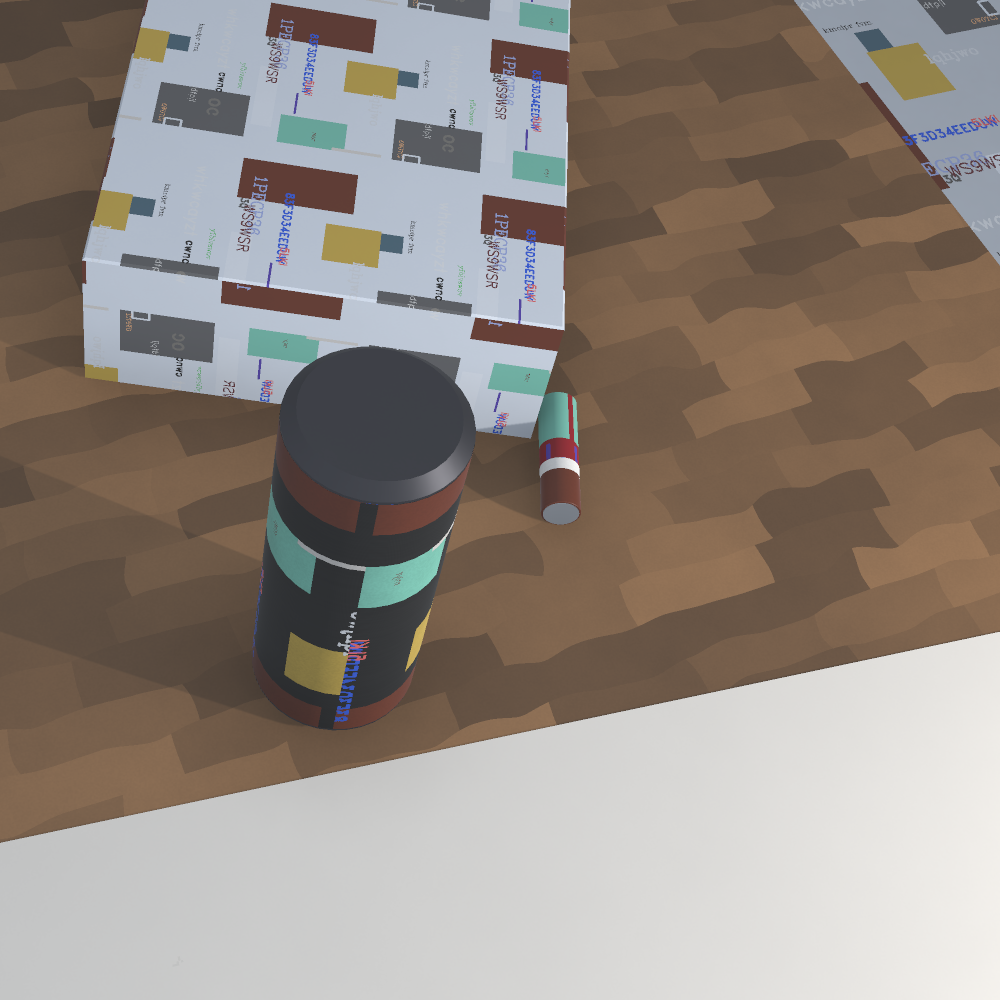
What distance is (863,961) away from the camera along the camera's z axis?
54.4 centimetres

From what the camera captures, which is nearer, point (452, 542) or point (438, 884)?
point (438, 884)

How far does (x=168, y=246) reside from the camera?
583mm

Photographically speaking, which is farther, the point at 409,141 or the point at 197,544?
the point at 409,141

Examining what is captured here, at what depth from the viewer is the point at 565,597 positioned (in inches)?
23.80

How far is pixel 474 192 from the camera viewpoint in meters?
0.623

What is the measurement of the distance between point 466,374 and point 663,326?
0.356ft

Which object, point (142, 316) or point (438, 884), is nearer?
point (438, 884)

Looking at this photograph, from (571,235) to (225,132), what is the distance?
0.156 meters

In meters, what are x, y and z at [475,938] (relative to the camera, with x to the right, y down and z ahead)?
(-0.007, 0.132, 0.526)

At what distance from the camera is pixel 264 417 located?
0.627 m

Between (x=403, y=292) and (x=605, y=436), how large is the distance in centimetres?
10.5

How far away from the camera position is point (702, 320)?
27.26 inches

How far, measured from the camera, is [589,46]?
0.778m

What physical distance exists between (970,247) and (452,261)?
26.2cm

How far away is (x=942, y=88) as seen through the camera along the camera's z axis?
200.3cm

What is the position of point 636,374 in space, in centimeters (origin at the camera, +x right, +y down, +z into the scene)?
(5.2, -4.8, 67.0)

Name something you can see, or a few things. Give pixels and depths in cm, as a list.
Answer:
- battery [559, 459]: 62.1 cm
